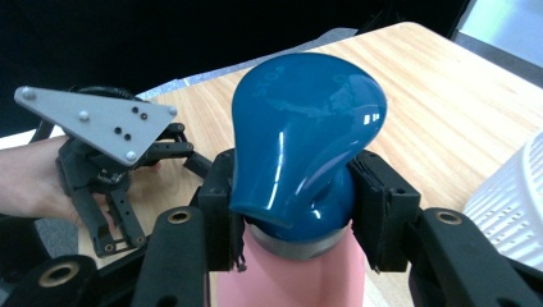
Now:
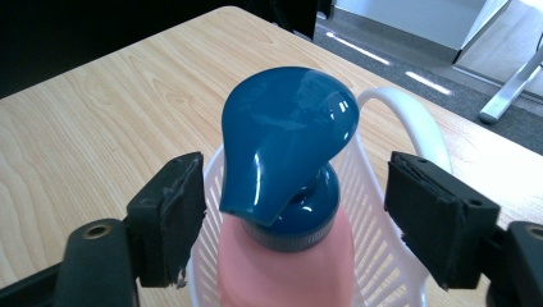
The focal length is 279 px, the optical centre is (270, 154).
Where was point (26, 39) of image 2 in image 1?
[189, 24]
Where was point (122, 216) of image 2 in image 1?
hidden
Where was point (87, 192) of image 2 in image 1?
hidden
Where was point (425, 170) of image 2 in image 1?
on the gripper
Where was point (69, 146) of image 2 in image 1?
hidden
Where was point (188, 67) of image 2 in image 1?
[385, 71]
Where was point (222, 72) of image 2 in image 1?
[417, 81]
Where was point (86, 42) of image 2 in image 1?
[228, 33]
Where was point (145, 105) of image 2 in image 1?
hidden
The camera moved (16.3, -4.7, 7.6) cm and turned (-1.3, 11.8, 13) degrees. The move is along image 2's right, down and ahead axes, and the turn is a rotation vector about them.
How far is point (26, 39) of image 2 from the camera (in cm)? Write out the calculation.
Match in image 1: (189, 24)
Lens distortion: small
Corrected for the turn = (189, 24) rotated by (1.3, -11.8, -13) degrees = (89, 34)
Parallax in x = 89 - 26 = 63 px
Pixels from centre = 89 - 270 = -181 px
Depth = (focal length × move right - pixels from centre × move ahead) / parallax = (279 × 16.3 - (-181) × 7.6) / 63 = (4547.7 - (-1375.6)) / 63 = 5923.3 / 63 = 94.0 cm
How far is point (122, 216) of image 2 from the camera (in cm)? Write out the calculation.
Match in image 1: hidden, so can't triangulate
Estimated depth ≈ 23.6 cm
